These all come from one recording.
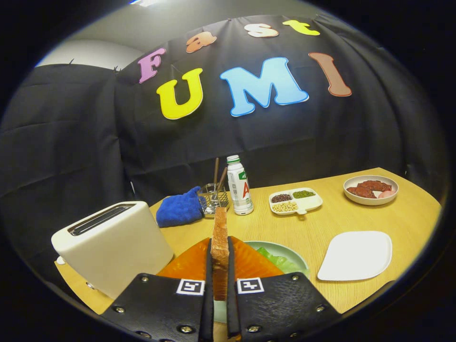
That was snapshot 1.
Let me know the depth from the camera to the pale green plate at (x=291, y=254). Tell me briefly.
The depth is 218 millimeters.
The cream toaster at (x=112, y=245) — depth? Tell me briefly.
Depth: 160 millimeters.
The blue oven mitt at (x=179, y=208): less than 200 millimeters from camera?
No
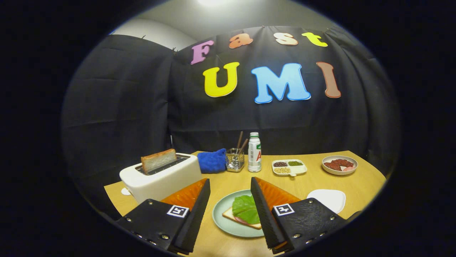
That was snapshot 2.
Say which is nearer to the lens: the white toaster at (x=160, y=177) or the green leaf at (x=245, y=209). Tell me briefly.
The white toaster, by the look of it.
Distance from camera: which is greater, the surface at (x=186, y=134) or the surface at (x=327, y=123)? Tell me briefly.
That would be the surface at (x=186, y=134).
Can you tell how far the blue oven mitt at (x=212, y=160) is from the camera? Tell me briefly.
Approximately 552 millimeters.
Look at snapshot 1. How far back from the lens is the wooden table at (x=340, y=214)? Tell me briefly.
Roughly 322 millimeters.
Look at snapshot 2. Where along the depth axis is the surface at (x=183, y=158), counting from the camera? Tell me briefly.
It's roughly 322 millimeters from the lens.
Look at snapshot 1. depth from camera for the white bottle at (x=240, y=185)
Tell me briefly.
456 millimeters.
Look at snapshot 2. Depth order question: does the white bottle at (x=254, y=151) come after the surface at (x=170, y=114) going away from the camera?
No
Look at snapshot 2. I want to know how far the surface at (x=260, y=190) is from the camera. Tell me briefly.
About 106 millimeters.
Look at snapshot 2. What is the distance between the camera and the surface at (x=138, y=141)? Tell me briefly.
It's about 790 millimeters away.
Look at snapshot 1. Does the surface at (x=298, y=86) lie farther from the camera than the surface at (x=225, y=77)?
No
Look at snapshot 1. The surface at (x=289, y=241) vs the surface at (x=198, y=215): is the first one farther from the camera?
No
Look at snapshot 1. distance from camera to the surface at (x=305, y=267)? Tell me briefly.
Around 167 millimeters.
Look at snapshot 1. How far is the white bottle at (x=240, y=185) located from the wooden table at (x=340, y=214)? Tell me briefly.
They're about 309 millimeters apart.
